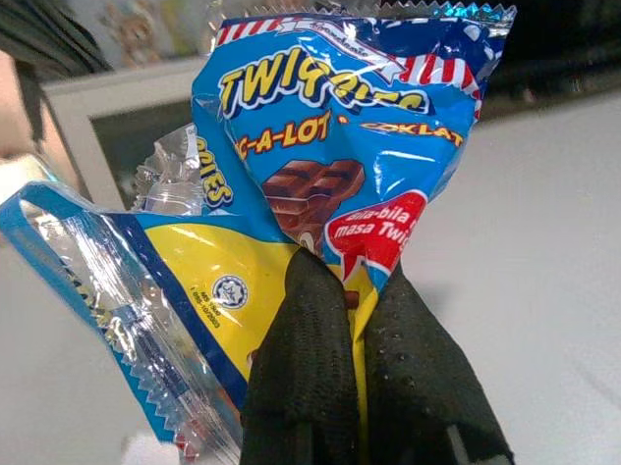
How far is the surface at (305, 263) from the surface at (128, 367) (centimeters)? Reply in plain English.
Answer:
Estimated: 6.1 centimetres.
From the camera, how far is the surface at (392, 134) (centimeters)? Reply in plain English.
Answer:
Approximately 8.7 centimetres.
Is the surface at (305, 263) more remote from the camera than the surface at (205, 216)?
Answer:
no
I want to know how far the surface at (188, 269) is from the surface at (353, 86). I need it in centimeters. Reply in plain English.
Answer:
Roughly 6.6 centimetres.
